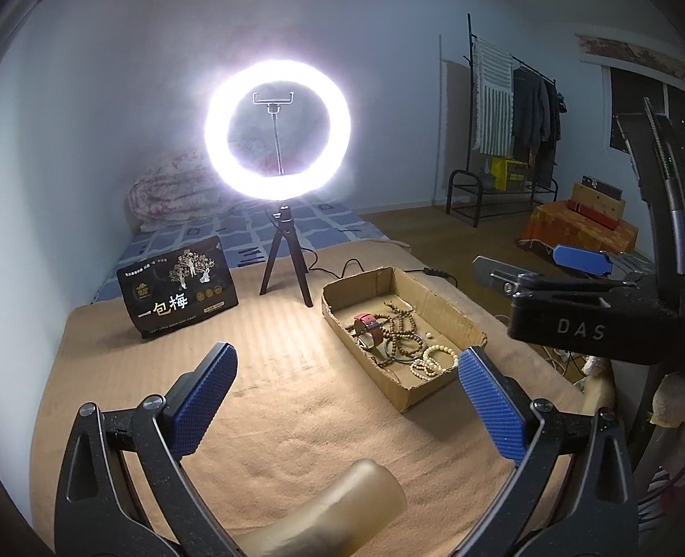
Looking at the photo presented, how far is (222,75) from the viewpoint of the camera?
44.48 inches

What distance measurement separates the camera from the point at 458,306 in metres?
0.53

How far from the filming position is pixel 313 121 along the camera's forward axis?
42.2 cm

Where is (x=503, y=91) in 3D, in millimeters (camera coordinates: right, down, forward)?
(1266, -1456, 1456)

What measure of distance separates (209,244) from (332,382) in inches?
13.75

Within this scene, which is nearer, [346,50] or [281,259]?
[281,259]

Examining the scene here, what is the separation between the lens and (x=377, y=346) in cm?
44.1

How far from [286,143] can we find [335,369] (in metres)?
0.40

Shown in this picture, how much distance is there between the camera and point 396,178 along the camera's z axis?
2.01 metres

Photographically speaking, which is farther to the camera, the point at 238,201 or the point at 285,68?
the point at 238,201

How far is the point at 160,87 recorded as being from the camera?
998mm

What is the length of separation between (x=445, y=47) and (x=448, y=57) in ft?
0.34

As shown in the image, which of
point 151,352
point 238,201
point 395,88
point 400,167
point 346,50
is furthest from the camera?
point 400,167

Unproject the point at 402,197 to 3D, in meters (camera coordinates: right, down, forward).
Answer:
(0.493, -0.662, 2.114)

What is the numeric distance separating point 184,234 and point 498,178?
7.349 feet

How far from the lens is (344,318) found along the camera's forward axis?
1.638 ft

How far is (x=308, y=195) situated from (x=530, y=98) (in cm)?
198.2

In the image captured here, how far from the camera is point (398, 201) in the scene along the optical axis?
6.947 ft

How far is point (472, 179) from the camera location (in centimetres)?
208.4

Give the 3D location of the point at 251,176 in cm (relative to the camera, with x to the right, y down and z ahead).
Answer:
(-16.5, -18.3, 44.6)

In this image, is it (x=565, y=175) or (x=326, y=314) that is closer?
(x=326, y=314)

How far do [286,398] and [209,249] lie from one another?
323 mm

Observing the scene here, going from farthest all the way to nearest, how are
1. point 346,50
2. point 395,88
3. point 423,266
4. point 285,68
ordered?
point 395,88
point 346,50
point 423,266
point 285,68
